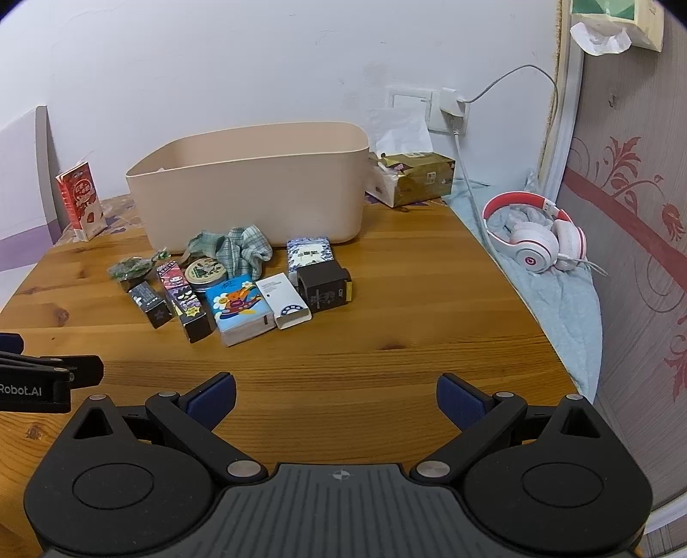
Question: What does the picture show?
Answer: A robot's grippers facing a wooden table with a beige bin, various small packages and a pair of headphones nearby.

Question: What's the camera's distance to the white box near (284, 301) in m? Leave out the unit.
Answer: 0.284

Question: what depth is point (195, 359) at
Report lengths in m. Leave out the unit.
Answer: 0.249

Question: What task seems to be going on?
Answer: Possibly putting small items into a bin.

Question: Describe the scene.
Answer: A wooden table holds a large beige bin with a group of small boxes, a round tin and crumpled cloth in front of it. Red and white headphones rest on a light blue cloth to the right, beside a wall with a red floral pattern. Black robot gripper parts are visible along the bottom and left edges.

Question: How far does the camera sit from point (135, 239) in m? Leave out the unit.
Answer: 0.414

Question: Give me the range from the camera to the blue-patterned pack near (309, 253). Report lengths in m. Leave out the unit.
Answer: 0.330

